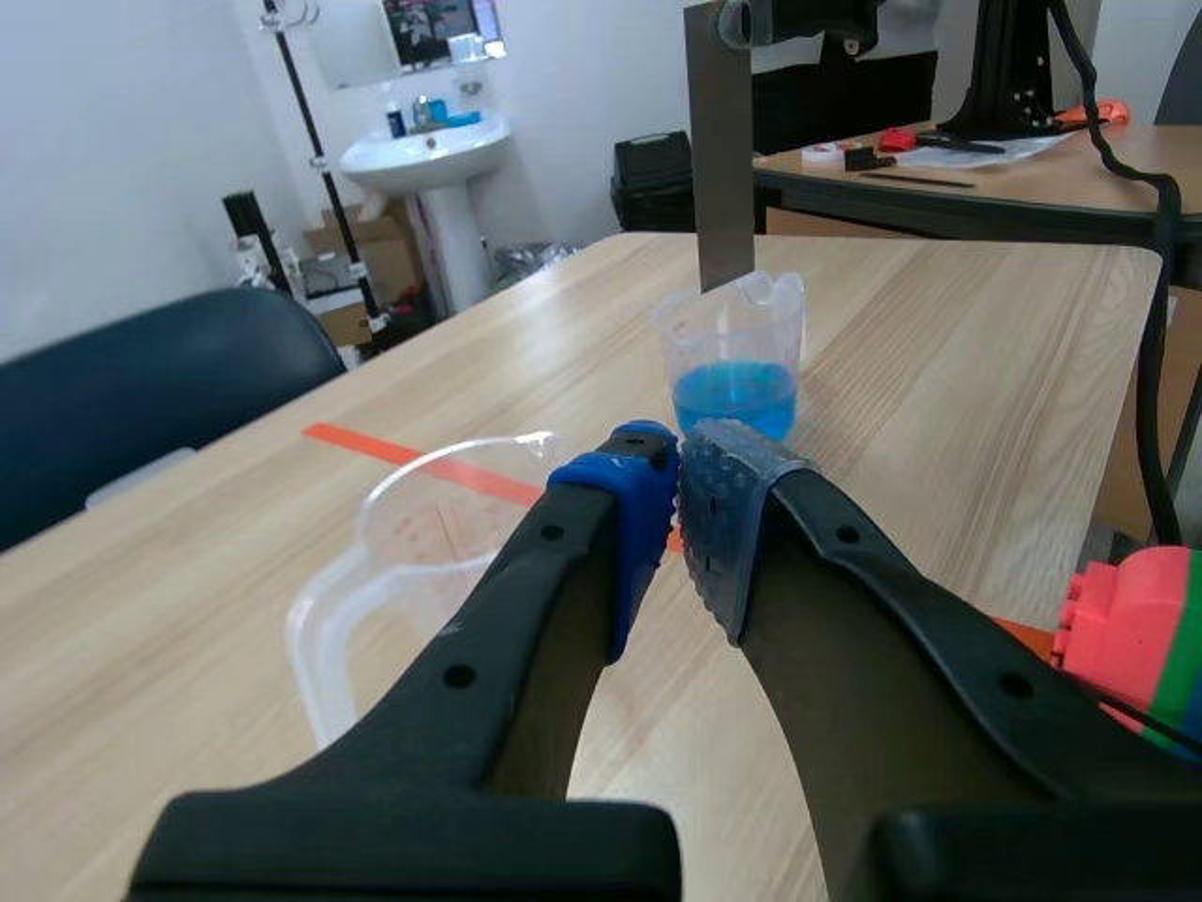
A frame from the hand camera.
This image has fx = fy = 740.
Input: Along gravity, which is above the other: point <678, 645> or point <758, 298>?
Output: point <758, 298>
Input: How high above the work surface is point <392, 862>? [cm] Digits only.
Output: 20.7
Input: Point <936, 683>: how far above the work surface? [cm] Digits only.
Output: 19.2
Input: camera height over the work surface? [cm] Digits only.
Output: 24.6
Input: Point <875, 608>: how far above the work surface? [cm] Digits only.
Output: 19.1
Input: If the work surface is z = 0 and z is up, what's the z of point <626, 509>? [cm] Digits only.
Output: 18.8
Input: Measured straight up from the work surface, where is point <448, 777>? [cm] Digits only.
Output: 19.8
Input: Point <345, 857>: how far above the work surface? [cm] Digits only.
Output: 20.7
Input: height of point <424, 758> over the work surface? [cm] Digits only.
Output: 19.8
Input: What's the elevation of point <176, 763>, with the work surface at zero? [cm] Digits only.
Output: 0.0
